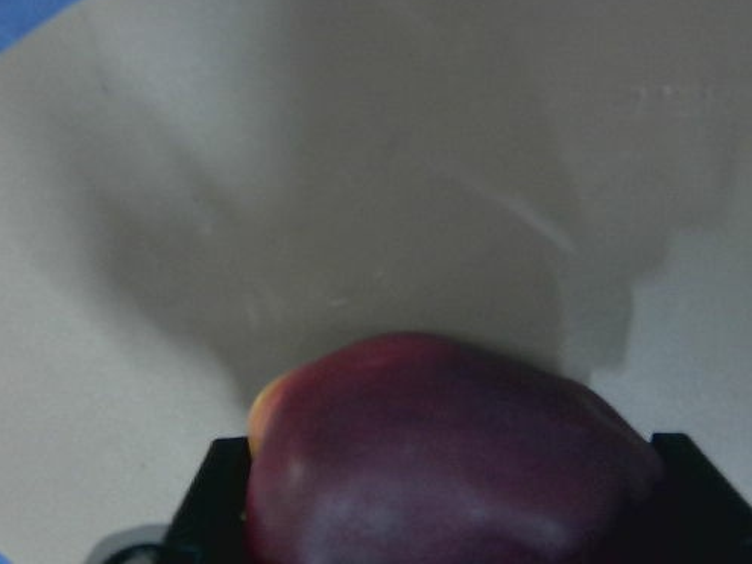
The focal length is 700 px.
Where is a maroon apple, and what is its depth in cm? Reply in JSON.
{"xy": [409, 449], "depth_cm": 13.0}
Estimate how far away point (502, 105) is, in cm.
13.8
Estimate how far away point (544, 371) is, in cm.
16.3
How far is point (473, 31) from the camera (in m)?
0.132
